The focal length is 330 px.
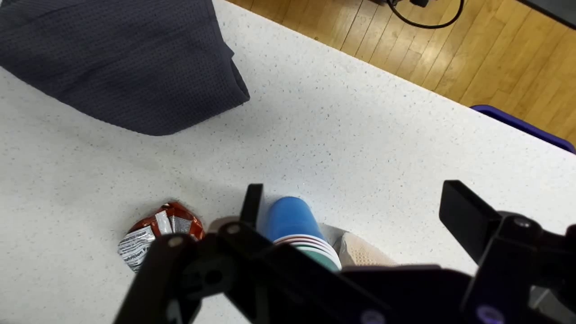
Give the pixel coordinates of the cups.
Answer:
(292, 220)

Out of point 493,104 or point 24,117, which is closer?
point 24,117

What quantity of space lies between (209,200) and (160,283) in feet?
1.180

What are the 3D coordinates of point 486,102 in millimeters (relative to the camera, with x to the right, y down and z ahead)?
(807, -244, 1359)

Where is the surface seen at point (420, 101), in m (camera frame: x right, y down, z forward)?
(0.158, -0.073, 0.402)

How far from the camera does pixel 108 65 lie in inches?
12.92

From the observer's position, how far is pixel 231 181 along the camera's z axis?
432mm

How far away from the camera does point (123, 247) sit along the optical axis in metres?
0.403

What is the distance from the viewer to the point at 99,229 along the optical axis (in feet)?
1.478

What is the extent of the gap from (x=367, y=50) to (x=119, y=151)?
1.060m

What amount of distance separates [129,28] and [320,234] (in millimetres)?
282

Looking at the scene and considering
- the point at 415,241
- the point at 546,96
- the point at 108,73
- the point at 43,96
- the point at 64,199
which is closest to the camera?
the point at 108,73

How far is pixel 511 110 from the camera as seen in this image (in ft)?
4.511

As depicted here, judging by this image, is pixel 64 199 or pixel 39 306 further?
pixel 39 306

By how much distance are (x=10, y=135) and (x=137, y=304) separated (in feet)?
1.435

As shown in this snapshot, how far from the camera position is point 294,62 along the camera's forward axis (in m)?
0.378

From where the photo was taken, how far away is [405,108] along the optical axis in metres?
0.405

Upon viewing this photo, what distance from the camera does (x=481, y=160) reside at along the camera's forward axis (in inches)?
17.17
